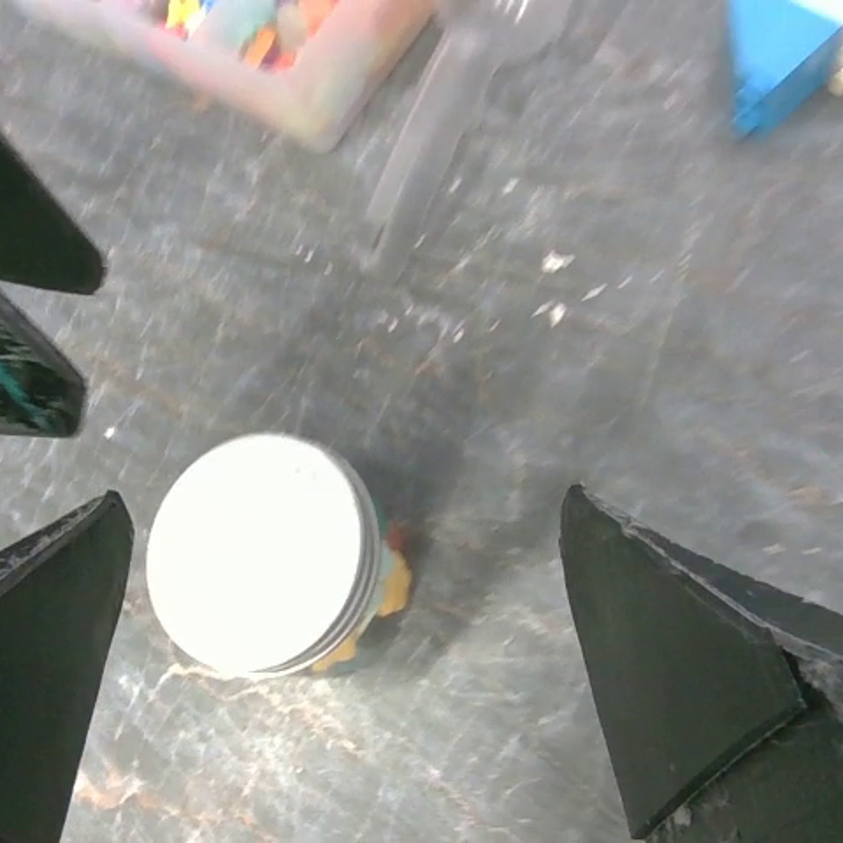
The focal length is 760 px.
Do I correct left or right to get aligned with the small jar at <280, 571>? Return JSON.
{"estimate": "left"}
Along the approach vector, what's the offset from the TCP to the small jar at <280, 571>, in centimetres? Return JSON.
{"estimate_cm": 4.0}
